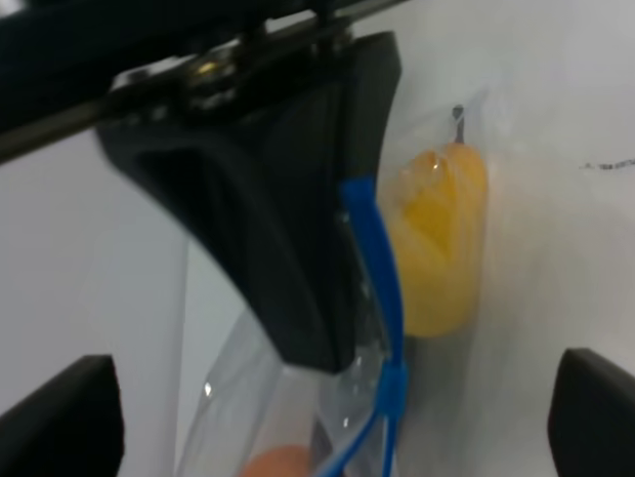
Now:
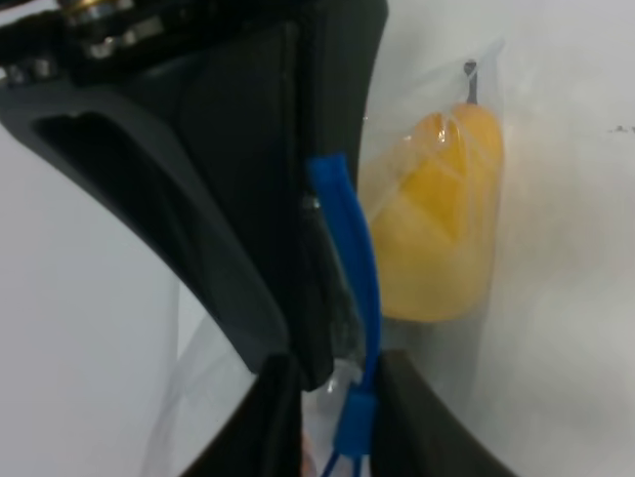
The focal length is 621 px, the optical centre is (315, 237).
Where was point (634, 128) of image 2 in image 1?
[600, 165]
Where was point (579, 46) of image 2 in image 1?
[553, 95]
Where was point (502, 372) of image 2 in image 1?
[488, 383]
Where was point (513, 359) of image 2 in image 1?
[498, 371]
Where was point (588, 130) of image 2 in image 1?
[561, 168]
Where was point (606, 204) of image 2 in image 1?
[578, 232]
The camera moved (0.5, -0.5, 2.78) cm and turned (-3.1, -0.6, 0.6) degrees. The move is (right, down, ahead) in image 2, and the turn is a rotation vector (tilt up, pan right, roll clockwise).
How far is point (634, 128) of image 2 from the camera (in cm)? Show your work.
In image 1: (600, 165)
Lens distortion: small
Corrected for the turn = (600, 165) rotated by (3.1, 0.6, -0.6) degrees = (609, 127)
Parallax in x = 609 - 634 = -25 px
Pixels from centre = 609 - 315 = 294 px
Depth = (focal length * move right - pixels from centre * move ahead) / parallax = (621 * 0.5 - 294 * 2.78) / (-25) = (310.5 - 817.32) / (-25) = -506.82 / (-25) = 20.3 cm
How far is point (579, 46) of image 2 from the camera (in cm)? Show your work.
In image 1: (553, 95)
Lens distortion: small
Corrected for the turn = (553, 95) rotated by (3.1, 0.6, -0.6) degrees = (562, 56)
Parallax in x = 562 - 579 = -17 px
Pixels from centre = 562 - 315 = 247 px
Depth = (focal length * move right - pixels from centre * move ahead) / parallax = (621 * 0.5 - 247 * 2.78) / (-17) = (310.5 - 686.66) / (-17) = -376.16 / (-17) = 22.1 cm
